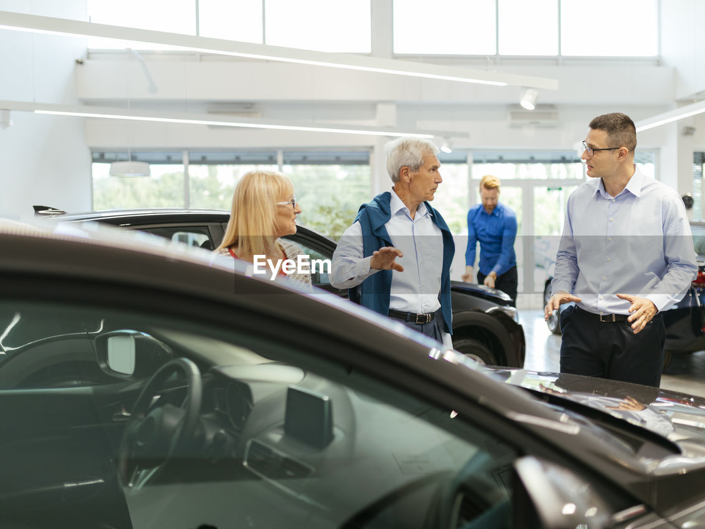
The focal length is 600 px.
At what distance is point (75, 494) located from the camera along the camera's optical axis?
2.70 ft

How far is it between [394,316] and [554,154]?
407 inches

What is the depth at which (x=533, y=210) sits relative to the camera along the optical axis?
38.6 ft

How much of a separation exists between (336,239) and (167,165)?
3.57 meters

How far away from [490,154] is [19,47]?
8.24m

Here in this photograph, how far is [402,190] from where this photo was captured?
2668 millimetres

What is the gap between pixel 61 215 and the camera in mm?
3036

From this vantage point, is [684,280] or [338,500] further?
[684,280]

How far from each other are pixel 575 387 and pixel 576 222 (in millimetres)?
1123

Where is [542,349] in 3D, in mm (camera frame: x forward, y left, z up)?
(6622, -2101, -937)

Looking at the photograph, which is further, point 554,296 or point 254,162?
point 254,162

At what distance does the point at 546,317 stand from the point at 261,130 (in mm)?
9571

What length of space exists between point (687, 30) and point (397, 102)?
5570 mm

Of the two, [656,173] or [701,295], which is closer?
[701,295]

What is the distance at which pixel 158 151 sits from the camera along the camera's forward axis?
1143 cm

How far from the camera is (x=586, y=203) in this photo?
250 centimetres

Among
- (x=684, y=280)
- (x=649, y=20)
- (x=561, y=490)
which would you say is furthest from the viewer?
(x=649, y=20)

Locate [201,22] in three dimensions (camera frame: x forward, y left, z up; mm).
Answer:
(11786, 2957, 4747)

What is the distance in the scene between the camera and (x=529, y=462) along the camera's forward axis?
729 mm

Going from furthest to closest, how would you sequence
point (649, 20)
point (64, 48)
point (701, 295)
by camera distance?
1. point (649, 20)
2. point (64, 48)
3. point (701, 295)

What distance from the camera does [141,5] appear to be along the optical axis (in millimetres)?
11741

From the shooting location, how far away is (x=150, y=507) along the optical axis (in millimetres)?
825

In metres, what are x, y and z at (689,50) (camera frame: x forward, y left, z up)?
(11.14, -6.26, 3.97)
